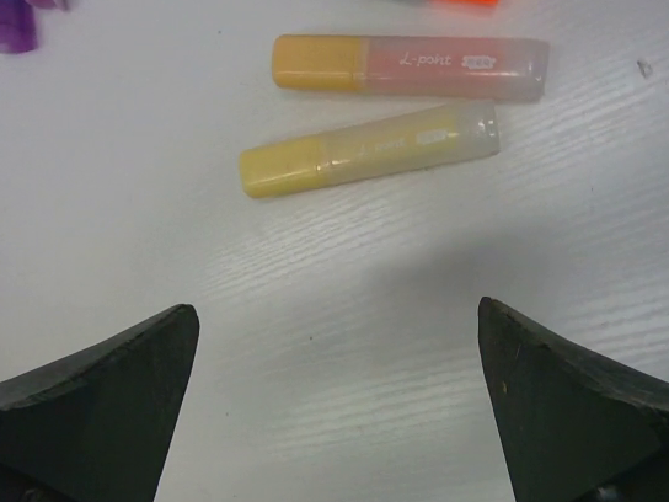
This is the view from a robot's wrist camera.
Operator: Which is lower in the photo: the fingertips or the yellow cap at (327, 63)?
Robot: The fingertips
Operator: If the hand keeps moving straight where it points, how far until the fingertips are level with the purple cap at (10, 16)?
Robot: ~7.5 in
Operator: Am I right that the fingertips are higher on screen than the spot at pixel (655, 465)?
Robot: Yes
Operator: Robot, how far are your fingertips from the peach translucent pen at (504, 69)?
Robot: ~4.7 in
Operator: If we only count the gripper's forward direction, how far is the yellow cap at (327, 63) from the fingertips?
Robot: ~4.5 in
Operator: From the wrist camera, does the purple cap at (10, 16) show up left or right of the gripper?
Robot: Left
